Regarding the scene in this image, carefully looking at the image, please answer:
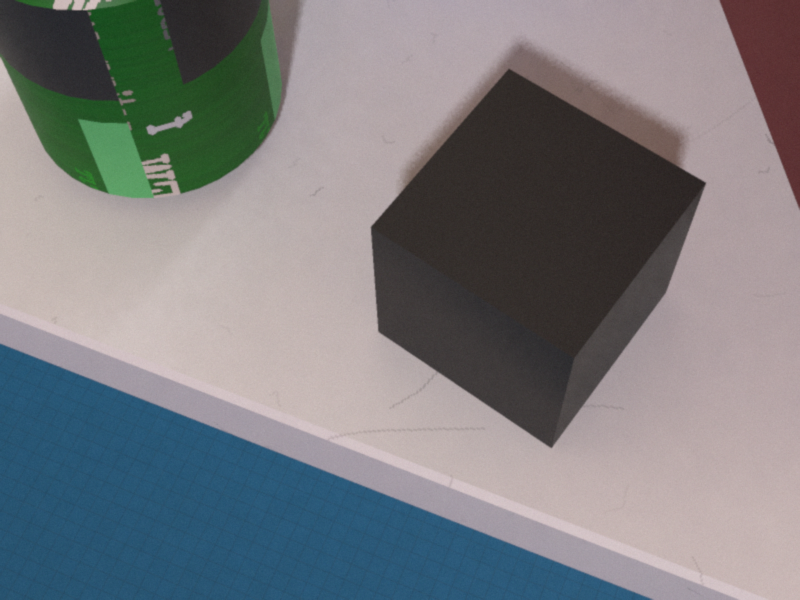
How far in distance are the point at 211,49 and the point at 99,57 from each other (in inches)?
1.09

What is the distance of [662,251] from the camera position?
29.4 cm

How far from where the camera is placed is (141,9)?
284 millimetres

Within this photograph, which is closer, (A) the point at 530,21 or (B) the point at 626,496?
(B) the point at 626,496

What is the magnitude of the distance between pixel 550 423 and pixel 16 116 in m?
0.180

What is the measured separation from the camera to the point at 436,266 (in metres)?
0.284

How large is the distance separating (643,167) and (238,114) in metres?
0.109

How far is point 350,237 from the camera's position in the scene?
1.150ft

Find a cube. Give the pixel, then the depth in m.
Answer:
(530, 253), 0.285 m

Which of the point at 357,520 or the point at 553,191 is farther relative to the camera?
the point at 357,520

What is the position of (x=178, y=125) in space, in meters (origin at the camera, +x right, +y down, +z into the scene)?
(-0.056, -0.044, 0.324)

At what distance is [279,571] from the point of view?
1.271 meters

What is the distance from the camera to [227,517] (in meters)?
1.297

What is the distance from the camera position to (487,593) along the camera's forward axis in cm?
125.8

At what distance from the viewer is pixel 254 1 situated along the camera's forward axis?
31.7 cm

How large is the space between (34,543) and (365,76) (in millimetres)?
1029

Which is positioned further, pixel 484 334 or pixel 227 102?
pixel 227 102

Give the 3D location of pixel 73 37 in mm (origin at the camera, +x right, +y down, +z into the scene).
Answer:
(-74, -59, 289)
